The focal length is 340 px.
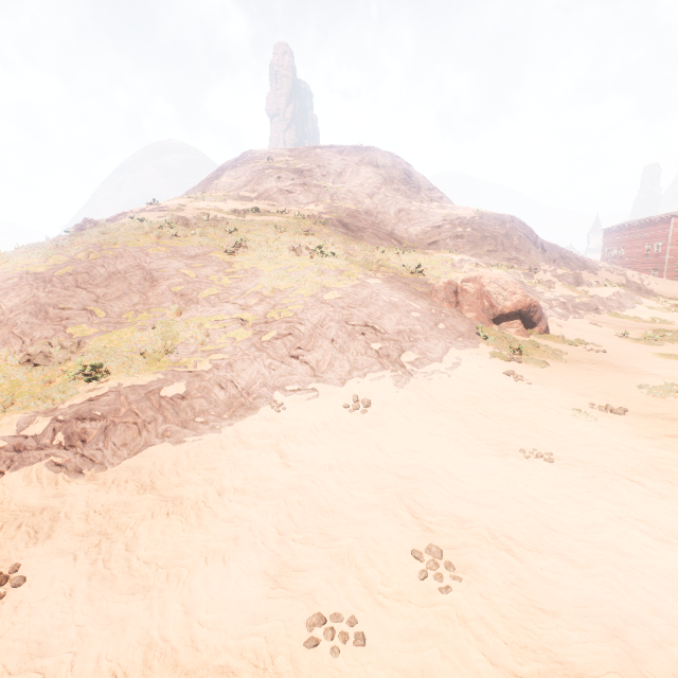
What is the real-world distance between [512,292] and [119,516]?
15640mm

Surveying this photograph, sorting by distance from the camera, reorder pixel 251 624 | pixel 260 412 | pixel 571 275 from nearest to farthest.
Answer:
1. pixel 251 624
2. pixel 260 412
3. pixel 571 275

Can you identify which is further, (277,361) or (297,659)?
(277,361)

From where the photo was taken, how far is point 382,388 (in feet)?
30.8

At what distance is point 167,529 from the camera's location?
4852 millimetres

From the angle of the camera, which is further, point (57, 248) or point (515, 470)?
point (57, 248)

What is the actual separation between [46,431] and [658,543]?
9.91 m

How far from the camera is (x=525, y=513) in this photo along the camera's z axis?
5.10m

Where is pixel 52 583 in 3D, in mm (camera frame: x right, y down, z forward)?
(-3398, 2895, 4020)

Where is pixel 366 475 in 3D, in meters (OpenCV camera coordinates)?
(0.49, 2.47, 6.14)

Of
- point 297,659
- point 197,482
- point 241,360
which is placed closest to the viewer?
point 297,659

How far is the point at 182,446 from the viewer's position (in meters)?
6.98

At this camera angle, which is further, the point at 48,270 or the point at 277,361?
the point at 48,270

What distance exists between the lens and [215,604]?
378cm

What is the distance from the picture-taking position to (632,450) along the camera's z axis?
6699mm

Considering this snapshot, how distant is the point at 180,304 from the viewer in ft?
36.1

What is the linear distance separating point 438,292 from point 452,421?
8.23 m

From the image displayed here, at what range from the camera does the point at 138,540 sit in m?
4.66

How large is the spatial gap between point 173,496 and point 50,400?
3723mm

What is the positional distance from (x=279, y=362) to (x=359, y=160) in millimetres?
46746

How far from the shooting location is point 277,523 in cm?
498

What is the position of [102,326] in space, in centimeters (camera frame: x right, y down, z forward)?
(-673, -35, 963)

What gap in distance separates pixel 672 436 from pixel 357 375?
7.12 metres
